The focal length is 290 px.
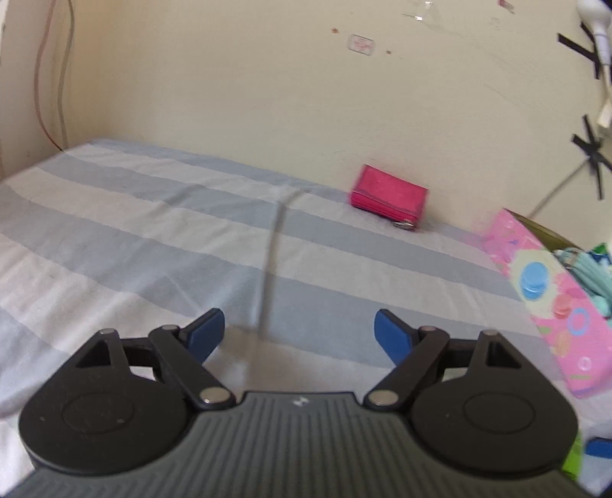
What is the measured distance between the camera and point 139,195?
0.272 metres

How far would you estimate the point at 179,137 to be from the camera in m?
0.411

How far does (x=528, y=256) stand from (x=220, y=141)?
47.3cm

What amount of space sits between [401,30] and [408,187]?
0.751ft

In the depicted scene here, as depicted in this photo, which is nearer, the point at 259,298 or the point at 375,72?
the point at 259,298

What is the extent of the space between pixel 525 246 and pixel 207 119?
494 millimetres

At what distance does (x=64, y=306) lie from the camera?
0.455 ft

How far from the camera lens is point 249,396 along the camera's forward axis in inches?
2.47

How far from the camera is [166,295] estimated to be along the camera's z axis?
175 mm

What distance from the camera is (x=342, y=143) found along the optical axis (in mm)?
394

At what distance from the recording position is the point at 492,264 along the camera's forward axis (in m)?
0.342

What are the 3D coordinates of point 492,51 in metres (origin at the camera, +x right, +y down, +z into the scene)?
(0.289, -0.290, 0.274)

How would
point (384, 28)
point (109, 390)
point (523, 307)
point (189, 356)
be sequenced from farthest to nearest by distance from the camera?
point (384, 28) > point (523, 307) > point (189, 356) > point (109, 390)

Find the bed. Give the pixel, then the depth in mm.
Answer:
[134,238], 214 mm

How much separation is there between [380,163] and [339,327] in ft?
0.967

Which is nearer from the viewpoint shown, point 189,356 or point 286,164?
point 189,356

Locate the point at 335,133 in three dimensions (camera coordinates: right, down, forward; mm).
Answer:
(53, -163, 388)

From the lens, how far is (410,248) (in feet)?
1.021
